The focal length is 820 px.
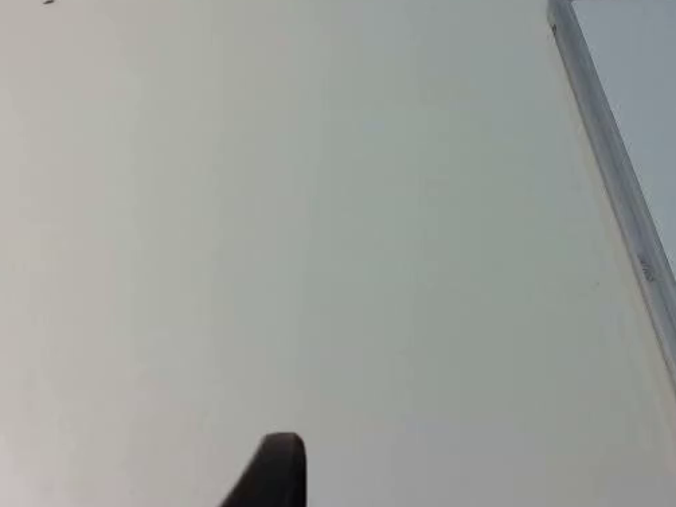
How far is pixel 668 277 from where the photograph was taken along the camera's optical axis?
482 millimetres

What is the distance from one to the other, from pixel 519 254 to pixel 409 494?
168 millimetres

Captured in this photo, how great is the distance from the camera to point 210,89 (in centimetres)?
61.7

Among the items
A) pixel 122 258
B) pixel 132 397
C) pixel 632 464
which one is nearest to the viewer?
pixel 632 464

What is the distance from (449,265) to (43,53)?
376mm

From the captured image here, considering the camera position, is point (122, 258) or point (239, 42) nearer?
point (122, 258)

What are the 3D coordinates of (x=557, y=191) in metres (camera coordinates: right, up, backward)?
(0.141, 0.040, -0.531)

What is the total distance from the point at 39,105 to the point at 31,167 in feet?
0.221

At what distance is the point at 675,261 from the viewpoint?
1.602ft

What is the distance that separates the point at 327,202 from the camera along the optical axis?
0.535 m

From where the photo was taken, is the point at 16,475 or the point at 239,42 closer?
the point at 16,475

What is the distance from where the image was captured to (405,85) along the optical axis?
2.003 ft

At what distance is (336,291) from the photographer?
487 millimetres

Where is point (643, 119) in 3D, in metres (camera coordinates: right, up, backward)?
(0.210, 0.093, -0.571)

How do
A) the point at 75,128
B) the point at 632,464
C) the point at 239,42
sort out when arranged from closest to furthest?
the point at 632,464 < the point at 75,128 < the point at 239,42

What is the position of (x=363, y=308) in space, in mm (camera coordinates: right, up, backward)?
(15, -32, -478)

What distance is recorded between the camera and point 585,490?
0.400m

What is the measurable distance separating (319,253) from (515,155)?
15.5 centimetres

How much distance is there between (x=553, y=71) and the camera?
0.612m

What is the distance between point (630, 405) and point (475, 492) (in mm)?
97

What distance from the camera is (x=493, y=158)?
0.555 m

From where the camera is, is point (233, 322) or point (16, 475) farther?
point (233, 322)

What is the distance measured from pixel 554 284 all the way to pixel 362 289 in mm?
113
